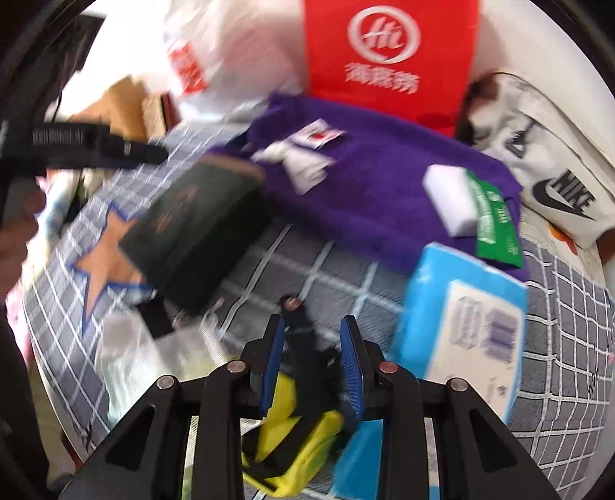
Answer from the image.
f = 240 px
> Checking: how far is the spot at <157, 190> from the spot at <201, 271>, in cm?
The distance is about 20.0 cm.
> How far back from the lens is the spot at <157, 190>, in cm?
Close to 26.5 cm.
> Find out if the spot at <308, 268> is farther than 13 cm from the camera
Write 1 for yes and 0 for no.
1
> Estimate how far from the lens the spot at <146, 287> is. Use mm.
Its depth is about 192 mm.
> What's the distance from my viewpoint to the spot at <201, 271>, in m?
Around 0.159 m.
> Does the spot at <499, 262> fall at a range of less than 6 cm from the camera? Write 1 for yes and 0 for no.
0
